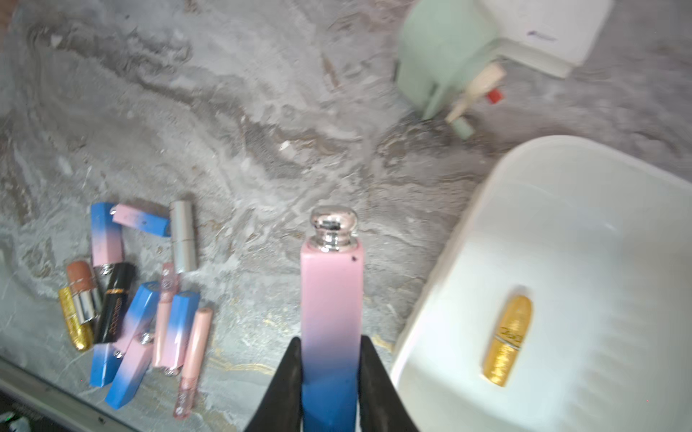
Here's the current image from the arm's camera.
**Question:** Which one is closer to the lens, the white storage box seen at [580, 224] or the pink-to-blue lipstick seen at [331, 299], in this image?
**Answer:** the pink-to-blue lipstick

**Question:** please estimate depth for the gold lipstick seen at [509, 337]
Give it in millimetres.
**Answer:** 214 millimetres

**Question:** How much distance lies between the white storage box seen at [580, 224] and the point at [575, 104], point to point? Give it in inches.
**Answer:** 4.3 inches

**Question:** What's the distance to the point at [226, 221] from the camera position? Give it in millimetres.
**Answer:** 282 millimetres

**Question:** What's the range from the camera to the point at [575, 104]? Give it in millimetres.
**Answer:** 237 millimetres

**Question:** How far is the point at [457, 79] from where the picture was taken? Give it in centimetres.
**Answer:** 19.0 centimetres

